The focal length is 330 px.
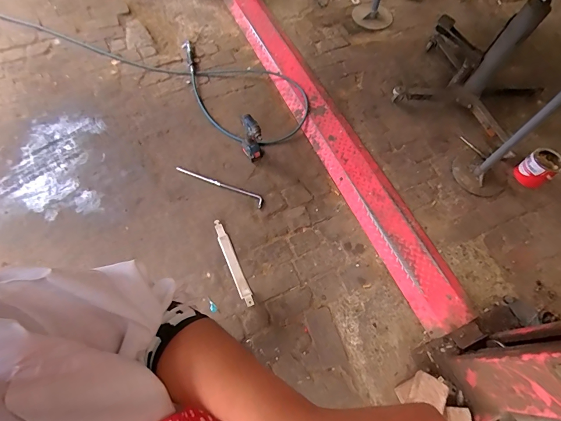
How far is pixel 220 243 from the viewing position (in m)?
1.558

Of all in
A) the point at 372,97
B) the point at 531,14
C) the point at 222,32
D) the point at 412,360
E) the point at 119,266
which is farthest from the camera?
the point at 222,32

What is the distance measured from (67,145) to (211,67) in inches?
37.05

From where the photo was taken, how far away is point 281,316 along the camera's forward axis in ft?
4.786

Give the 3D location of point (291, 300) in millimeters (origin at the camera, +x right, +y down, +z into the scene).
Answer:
(51, 407, 1482)

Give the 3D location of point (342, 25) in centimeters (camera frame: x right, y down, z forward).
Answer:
(42.9, -128.4, 228.1)

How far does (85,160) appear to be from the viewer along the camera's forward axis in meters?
1.697

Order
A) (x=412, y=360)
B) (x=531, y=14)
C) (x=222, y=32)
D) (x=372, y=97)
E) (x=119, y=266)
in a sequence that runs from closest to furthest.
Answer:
(x=119, y=266) < (x=412, y=360) < (x=531, y=14) < (x=372, y=97) < (x=222, y=32)

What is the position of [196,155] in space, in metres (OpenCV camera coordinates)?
(-0.442, -0.289, 1.730)

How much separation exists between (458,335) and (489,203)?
749 millimetres

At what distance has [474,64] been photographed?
1.863 m

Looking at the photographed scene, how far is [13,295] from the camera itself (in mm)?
227

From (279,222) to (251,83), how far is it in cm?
96.1

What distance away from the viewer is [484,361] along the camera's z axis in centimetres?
113.1

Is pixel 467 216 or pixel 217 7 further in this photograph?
pixel 217 7

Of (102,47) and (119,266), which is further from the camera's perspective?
(102,47)

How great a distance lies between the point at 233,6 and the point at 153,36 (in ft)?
1.996

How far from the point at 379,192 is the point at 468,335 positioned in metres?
0.743

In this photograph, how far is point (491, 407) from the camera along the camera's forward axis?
3.756 feet

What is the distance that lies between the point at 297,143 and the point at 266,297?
2.822 feet

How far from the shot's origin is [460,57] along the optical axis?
82.50 inches

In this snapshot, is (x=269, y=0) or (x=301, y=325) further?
(x=269, y=0)

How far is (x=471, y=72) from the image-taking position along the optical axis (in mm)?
1890
